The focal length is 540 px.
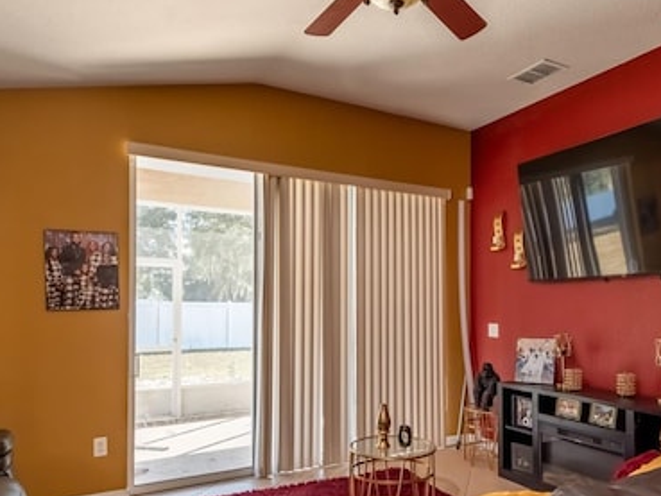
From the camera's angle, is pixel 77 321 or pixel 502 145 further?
pixel 502 145

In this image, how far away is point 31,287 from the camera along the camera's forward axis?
10.6 feet

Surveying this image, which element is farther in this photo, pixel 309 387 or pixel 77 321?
pixel 309 387

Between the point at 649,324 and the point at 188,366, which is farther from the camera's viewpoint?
the point at 188,366

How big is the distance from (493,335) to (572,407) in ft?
4.03

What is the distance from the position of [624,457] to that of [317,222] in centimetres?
252

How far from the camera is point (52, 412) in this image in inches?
127

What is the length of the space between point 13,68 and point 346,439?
124 inches

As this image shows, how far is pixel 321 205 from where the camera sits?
13.4 ft

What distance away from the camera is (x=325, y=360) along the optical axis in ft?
13.0

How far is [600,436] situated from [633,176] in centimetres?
156

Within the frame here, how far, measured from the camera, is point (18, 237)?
3.23 m

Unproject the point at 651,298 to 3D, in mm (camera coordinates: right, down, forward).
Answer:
(2003, 314, 3209)

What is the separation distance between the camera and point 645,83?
3.34 m

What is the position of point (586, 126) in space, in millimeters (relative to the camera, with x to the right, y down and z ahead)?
(1814, -855, 3732)

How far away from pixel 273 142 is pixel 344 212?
74cm

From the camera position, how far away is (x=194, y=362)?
19.4 feet

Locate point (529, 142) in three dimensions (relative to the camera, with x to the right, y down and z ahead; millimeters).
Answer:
(1586, -833, 4218)

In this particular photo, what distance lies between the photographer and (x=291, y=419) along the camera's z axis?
12.6ft

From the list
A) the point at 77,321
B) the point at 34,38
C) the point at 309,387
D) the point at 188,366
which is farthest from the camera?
the point at 188,366

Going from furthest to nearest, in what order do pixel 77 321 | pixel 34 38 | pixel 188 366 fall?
1. pixel 188 366
2. pixel 77 321
3. pixel 34 38

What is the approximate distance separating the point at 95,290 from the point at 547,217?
10.00 ft

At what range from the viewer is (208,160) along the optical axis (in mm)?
3732
